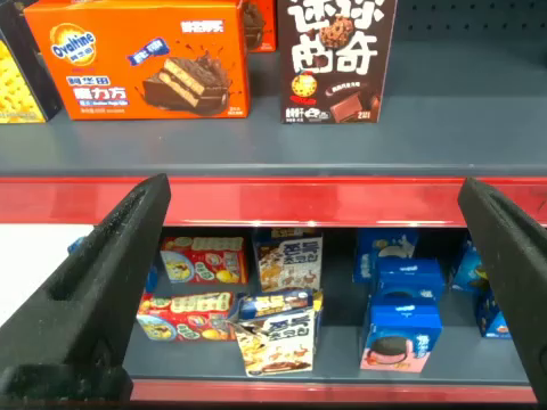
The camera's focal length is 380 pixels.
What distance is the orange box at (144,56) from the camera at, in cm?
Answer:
31.6 cm from the camera.
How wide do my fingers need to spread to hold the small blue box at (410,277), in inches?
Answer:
That'd be about 2.2 in.
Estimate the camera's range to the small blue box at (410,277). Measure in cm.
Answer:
Close to 55.3 cm.
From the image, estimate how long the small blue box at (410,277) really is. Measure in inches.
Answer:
Around 3.8 in long.
